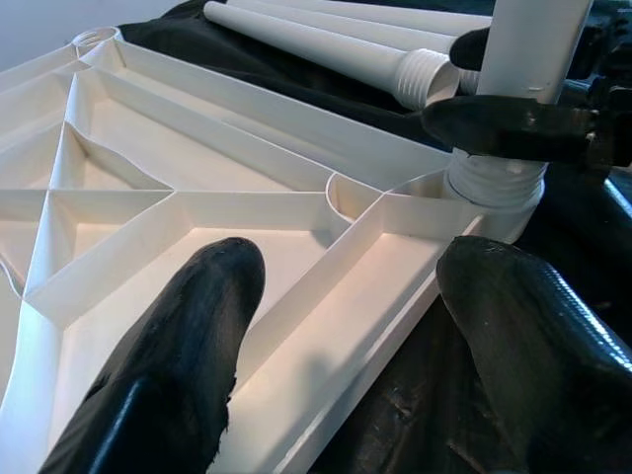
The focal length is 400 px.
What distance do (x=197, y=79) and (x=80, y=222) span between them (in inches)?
6.26

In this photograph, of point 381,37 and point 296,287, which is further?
point 381,37

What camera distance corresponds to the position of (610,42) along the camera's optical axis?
166mm

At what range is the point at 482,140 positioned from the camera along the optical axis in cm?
17.3

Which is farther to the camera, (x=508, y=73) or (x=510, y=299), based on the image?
(x=508, y=73)

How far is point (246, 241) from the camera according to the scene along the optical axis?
99mm

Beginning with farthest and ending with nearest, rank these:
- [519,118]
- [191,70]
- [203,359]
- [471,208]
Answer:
1. [191,70]
2. [471,208]
3. [519,118]
4. [203,359]

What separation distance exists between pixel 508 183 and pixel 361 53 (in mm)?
220

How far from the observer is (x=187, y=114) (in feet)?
1.02

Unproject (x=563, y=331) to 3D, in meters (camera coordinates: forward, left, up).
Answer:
(0.061, -0.037, -0.015)

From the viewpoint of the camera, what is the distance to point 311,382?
170 mm

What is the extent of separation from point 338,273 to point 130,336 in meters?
0.15

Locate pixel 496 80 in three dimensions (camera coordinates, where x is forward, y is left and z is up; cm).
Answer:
(18.0, -8.0, 7.0)

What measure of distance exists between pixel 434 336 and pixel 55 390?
0.18 meters

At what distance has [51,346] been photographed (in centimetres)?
19.4

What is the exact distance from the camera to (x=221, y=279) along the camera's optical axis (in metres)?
0.08

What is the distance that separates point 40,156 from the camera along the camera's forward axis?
301 millimetres

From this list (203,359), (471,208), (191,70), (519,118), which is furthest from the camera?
(191,70)

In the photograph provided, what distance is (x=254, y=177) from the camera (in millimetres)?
273

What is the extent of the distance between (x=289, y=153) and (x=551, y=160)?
0.15 meters

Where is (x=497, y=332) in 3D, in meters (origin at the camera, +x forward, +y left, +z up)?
(0.077, -0.034, -0.018)

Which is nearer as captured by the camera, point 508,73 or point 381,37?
point 508,73
